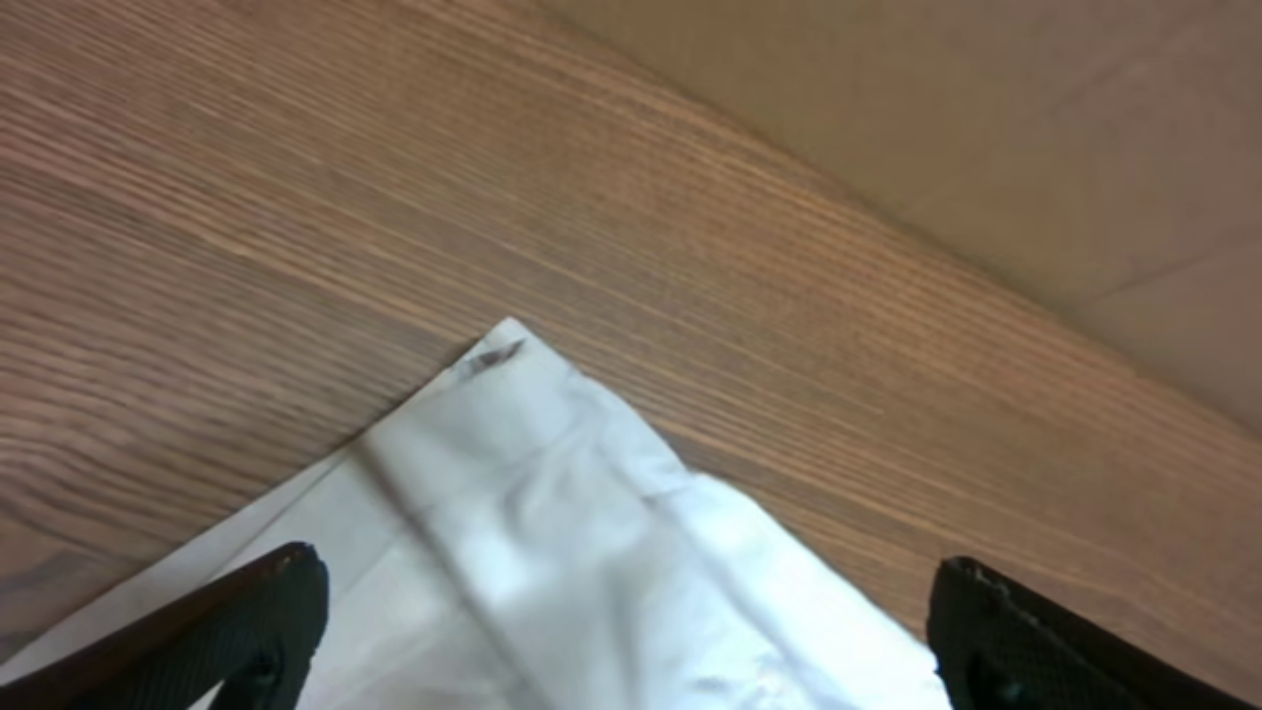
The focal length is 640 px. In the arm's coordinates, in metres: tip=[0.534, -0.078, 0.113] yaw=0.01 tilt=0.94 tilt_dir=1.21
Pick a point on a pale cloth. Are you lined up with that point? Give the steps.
Pale cloth: pixel (566, 578)
Spot straight below the gripper: (459, 602)
Offset right in the picture ~ 0.033 m
Offset up in the picture ~ 0.008 m
Picture right, in the arm's axes = (cos(yaw), sin(yaw)) = (cos(0.01), sin(0.01)) = (1.000, 0.010)
Picture up, in the arm's axes = (-sin(yaw), cos(yaw)) = (-0.010, 1.000)
Move = offset right * picture right + offset up * picture up = 0.033 * (1.000, 0.010) + 0.008 * (-0.010, 1.000) = (0.033, 0.008) m
Target = tip + move = (0.534, -0.078) + (0.033, 0.008) = (0.567, -0.070) m
Length of the move = sqrt(0.033**2 + 0.008**2) = 0.034 m
Lined up (within 0.02 m)? 0.034 >= 0.02, so no
